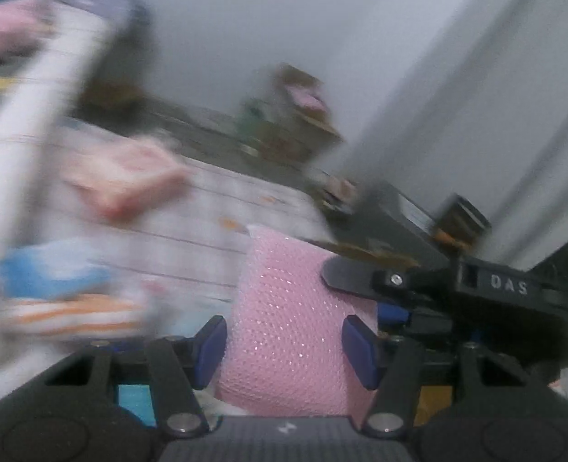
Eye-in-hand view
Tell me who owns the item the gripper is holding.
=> I can't tell from the photo who owns it.
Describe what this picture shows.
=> A black robotic gripper holds a pink textured item in front of a cluttered scene with a pale checked cover, scattered fabric-like items in pink, blue and striped orange and white, and a grey curtain-like drape on the right.
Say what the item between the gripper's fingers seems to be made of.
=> It seems to be made of a soft, textured fabric.
Does the gap between the lens and the spot at pixel column 468, row 51 exceed 2.8 m? Write 1 for yes and 0 for no.
=> 0
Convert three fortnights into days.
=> 42 days
